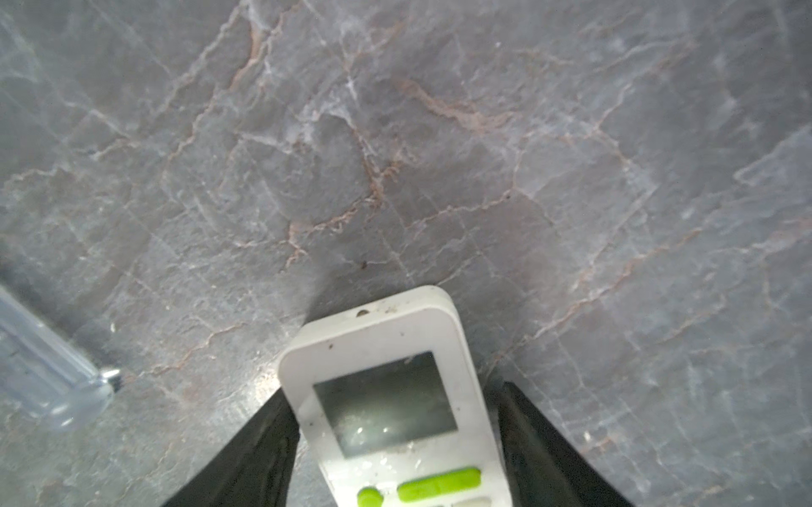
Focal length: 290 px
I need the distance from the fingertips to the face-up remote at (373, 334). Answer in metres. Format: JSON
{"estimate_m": 0.036}
